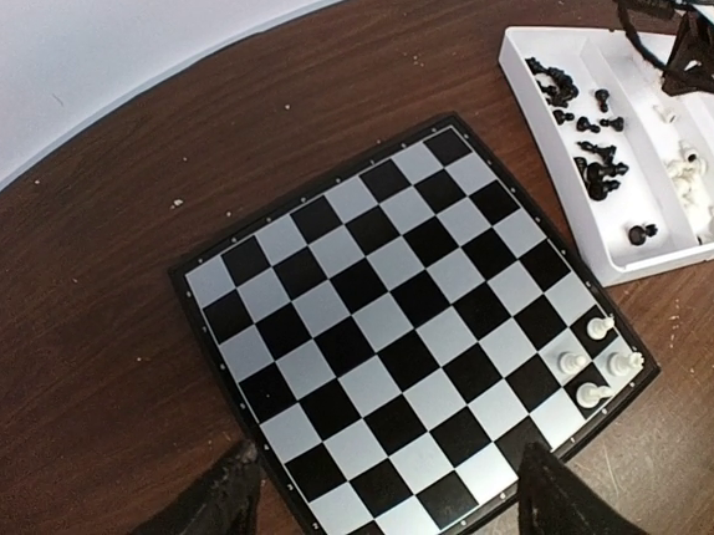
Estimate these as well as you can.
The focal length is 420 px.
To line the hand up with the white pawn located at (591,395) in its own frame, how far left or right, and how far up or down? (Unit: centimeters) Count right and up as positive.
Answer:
(14, -11)
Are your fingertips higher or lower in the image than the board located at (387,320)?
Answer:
Lower.
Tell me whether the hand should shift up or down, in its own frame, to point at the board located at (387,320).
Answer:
down
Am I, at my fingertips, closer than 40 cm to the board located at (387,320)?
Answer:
Yes.
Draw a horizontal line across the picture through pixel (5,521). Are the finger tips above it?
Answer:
Yes.
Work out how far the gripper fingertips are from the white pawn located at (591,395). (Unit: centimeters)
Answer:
22
